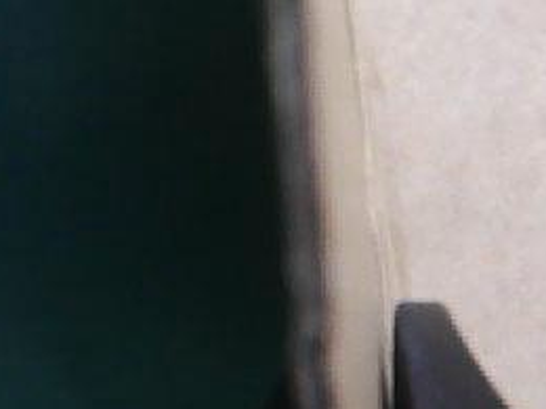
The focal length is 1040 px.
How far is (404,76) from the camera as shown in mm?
164

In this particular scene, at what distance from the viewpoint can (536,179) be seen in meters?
0.177

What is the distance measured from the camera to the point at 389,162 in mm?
168

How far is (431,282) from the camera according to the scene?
0.578 feet

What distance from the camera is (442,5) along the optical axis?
16.2 cm

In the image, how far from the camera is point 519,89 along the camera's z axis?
0.171 m

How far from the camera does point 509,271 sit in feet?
0.591

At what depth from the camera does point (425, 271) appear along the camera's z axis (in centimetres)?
17.5

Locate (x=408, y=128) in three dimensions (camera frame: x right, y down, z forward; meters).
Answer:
(0.022, -0.012, 0.167)

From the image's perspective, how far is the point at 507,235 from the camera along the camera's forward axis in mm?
178
